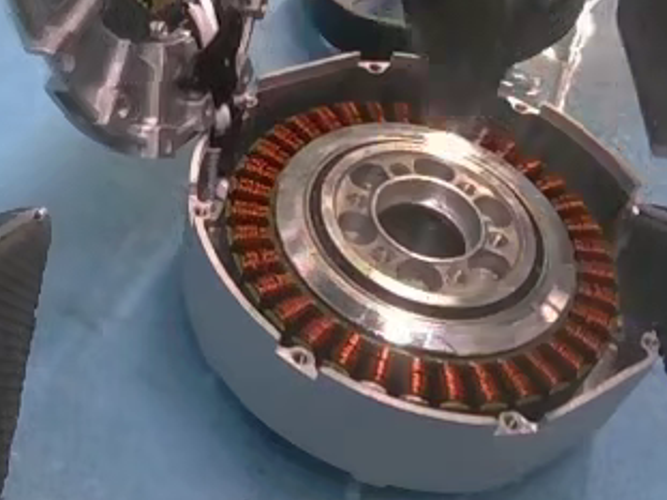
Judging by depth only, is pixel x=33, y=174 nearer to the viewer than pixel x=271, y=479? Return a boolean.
false
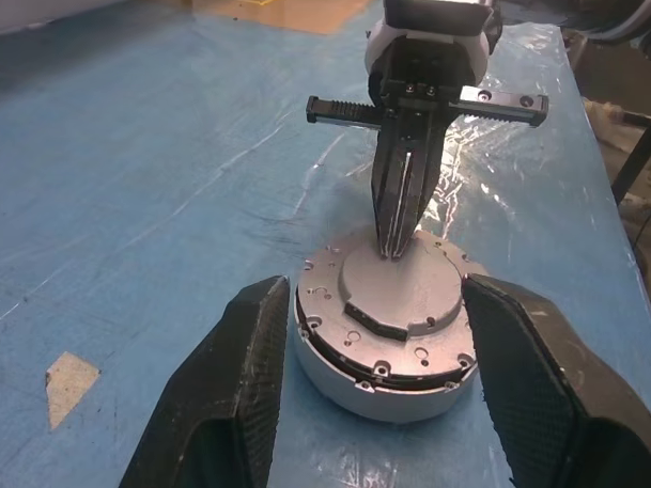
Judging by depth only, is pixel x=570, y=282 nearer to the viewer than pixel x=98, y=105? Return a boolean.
true
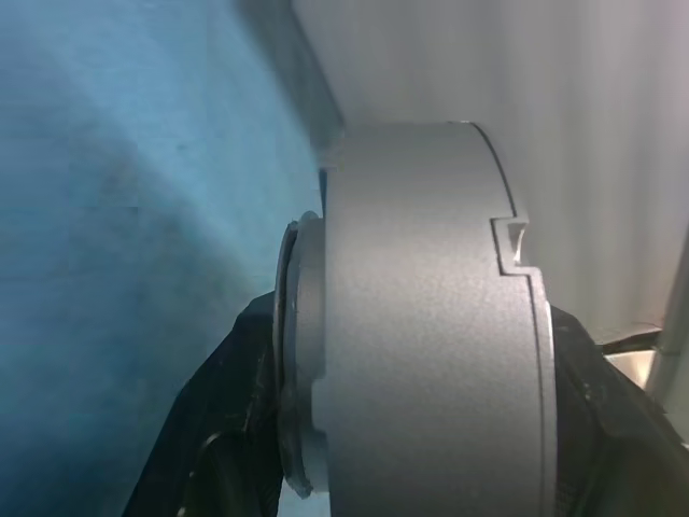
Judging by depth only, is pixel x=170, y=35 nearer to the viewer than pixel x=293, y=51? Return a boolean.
true
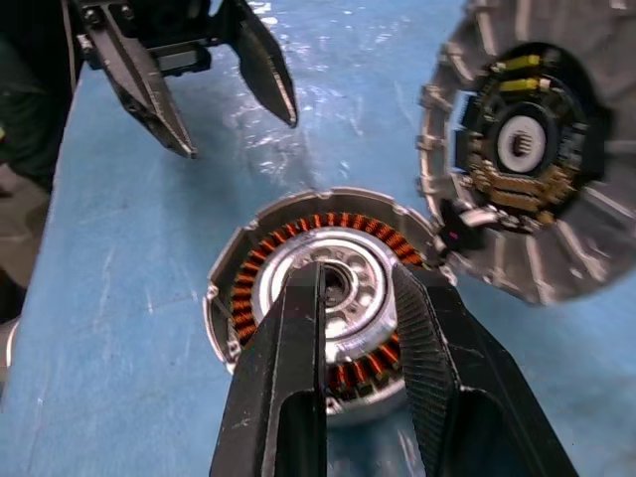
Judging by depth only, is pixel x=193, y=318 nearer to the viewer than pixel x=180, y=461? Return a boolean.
false
